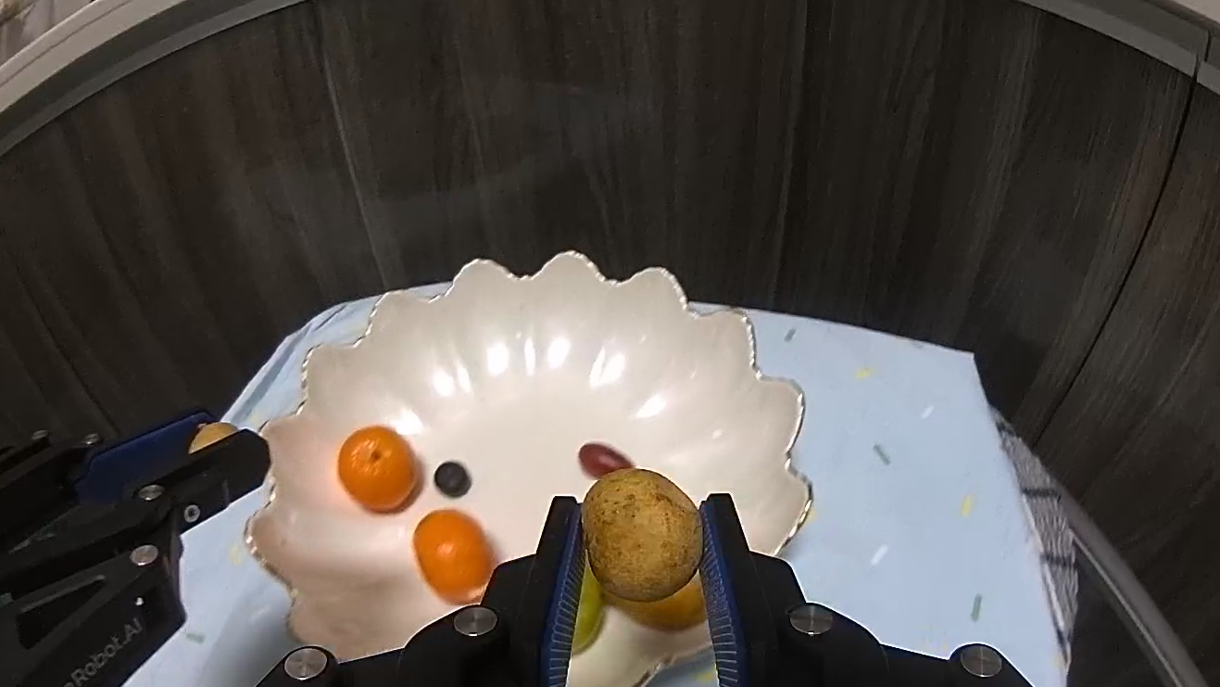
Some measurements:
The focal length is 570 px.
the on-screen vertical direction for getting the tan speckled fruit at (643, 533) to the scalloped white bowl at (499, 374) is up
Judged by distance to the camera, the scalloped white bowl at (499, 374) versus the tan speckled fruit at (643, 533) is farther.
